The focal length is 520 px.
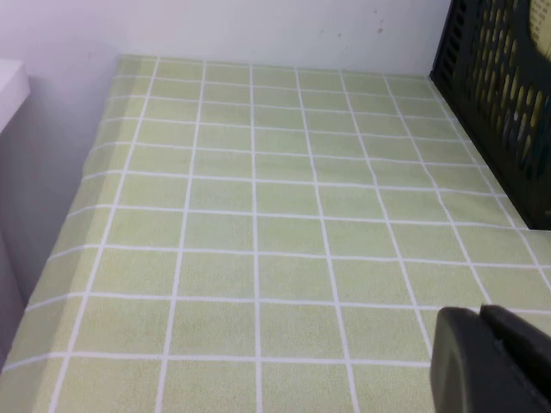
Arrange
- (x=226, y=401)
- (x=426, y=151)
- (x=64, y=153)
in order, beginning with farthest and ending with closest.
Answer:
(x=64, y=153) > (x=426, y=151) > (x=226, y=401)

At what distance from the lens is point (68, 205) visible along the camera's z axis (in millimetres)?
692

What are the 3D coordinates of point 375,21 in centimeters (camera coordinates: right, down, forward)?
(10.8, -20.9, 57.6)

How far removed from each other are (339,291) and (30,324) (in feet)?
0.589

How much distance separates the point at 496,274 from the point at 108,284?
253 millimetres

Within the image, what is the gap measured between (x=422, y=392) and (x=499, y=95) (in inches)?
11.46

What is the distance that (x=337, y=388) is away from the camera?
272 millimetres

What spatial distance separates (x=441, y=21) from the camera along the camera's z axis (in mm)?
582

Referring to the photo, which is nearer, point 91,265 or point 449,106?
point 91,265

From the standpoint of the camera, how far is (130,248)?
0.338m

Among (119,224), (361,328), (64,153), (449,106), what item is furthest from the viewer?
(64,153)

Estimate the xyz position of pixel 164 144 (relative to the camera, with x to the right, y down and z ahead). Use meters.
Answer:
(-0.094, -0.057, 0.442)

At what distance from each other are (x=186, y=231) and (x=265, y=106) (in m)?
0.206

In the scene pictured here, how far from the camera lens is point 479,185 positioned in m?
0.446

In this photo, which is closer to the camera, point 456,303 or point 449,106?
point 456,303

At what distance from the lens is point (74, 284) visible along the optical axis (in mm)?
309

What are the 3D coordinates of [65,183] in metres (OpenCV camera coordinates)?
(-0.270, -0.036, 0.671)

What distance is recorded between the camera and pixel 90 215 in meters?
0.361

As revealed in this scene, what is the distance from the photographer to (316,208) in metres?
0.394

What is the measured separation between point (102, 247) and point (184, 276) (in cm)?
5.8

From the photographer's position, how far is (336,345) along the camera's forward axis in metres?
0.294

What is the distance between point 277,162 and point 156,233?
0.436 feet

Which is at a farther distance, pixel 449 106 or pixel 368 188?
pixel 449 106
